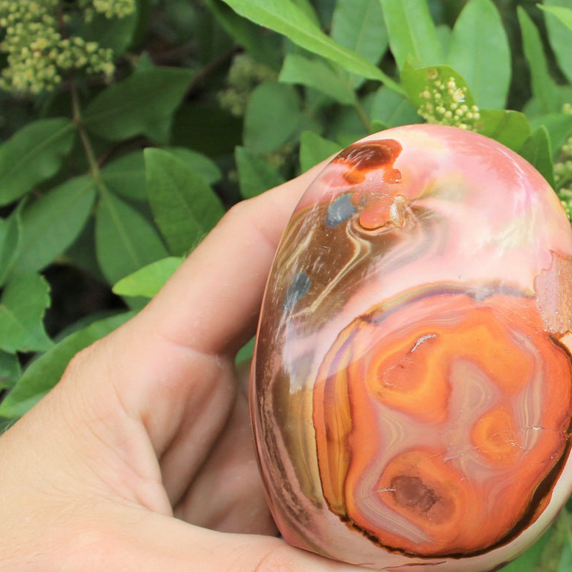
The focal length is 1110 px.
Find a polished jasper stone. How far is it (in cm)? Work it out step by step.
Location: (423, 356)
Endpoints: (406, 569), (438, 126)
Size in the image = √((438 - 406)² + (569 - 126)²) = 444 px
Physical size ≈ 8.8 cm
Distance from the camera = focal length × physical size / size in the image = 1110 × 8.8 / 444 = 22.0 cm
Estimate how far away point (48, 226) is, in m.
0.295
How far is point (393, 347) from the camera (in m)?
0.216
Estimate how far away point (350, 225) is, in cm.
22.5
